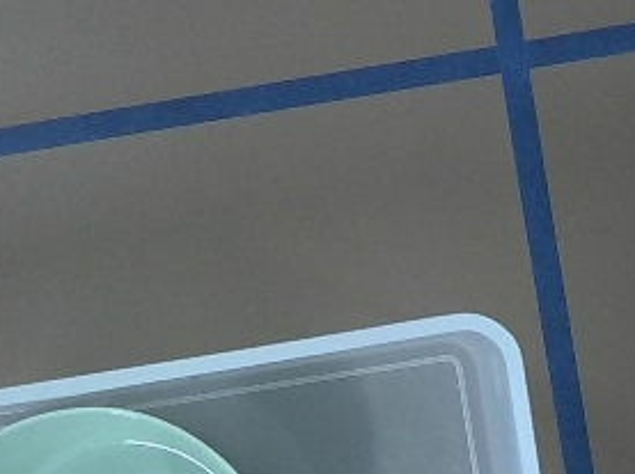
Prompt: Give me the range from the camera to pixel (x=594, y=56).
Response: It's about 36.6 cm away.

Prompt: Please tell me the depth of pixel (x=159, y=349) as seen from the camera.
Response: Estimated at 37.8 cm.

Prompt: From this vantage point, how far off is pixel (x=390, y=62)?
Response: 37.4 cm or so.

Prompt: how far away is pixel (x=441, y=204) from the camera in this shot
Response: It's 36.9 cm away.

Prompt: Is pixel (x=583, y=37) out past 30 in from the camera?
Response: No

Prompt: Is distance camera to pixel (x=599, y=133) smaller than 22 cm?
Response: No

